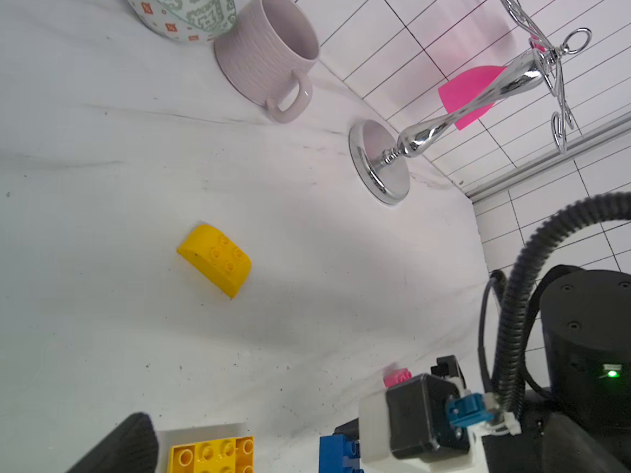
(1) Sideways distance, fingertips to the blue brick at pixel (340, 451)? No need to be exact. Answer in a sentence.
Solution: Centering the tool tip on the blue brick at pixel (340, 451) calls for a sideways translation of 9 millimetres to the left.
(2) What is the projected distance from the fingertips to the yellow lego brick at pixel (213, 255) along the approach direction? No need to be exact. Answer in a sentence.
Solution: In the pointing direction, the distance still to close between the jaws and the yellow lego brick at pixel (213, 255) is 209 millimetres.
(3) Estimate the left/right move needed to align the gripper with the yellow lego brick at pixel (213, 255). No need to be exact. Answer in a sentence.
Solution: The lateral move that lines the hand up with the yellow lego brick at pixel (213, 255) is 120 millimetres to the left.
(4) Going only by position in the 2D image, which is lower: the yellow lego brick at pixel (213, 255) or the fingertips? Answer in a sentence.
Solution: The fingertips are lower in the 2D image.
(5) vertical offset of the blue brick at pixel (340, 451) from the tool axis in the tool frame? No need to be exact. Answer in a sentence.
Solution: To bring the jaws onto the blue brick at pixel (340, 451) vertically in the wrist view, the gripper should travel 163 millimetres down.
